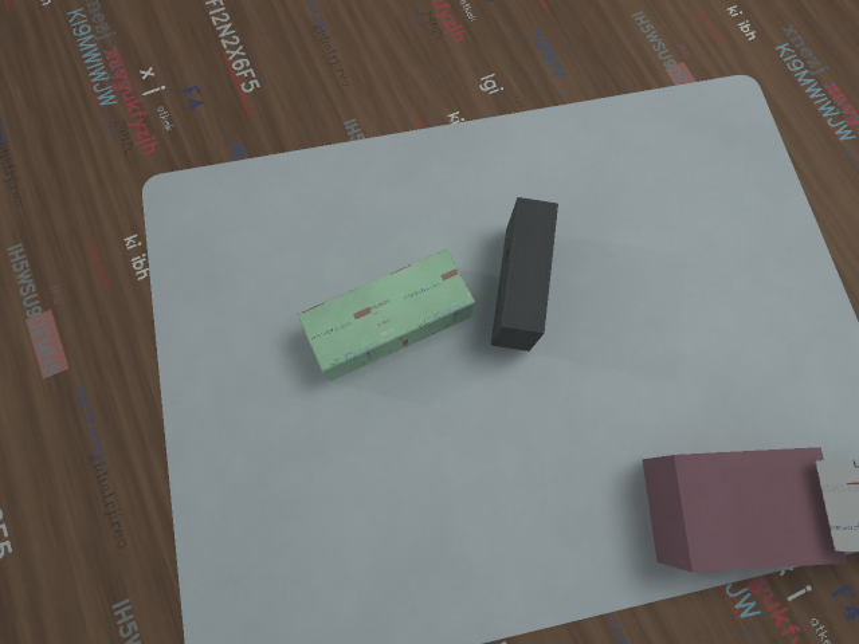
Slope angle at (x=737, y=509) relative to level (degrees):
0
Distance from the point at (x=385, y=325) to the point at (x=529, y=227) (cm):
9.9
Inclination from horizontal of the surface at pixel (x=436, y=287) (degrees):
0
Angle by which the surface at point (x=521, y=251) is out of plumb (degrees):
90
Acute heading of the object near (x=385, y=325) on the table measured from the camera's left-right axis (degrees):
26
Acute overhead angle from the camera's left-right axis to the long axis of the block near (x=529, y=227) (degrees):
81
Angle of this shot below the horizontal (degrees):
74
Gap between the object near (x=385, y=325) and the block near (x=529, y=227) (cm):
1.5
